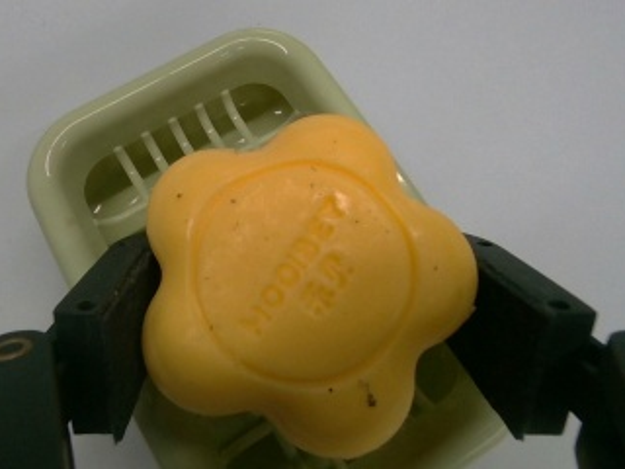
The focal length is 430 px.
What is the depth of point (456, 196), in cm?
14.0
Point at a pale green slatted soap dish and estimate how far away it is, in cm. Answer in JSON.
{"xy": [217, 100], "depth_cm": 12.4}
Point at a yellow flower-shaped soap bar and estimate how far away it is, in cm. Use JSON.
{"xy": [319, 268], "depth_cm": 6.6}
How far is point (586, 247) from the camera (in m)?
0.135
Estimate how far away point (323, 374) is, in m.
0.067
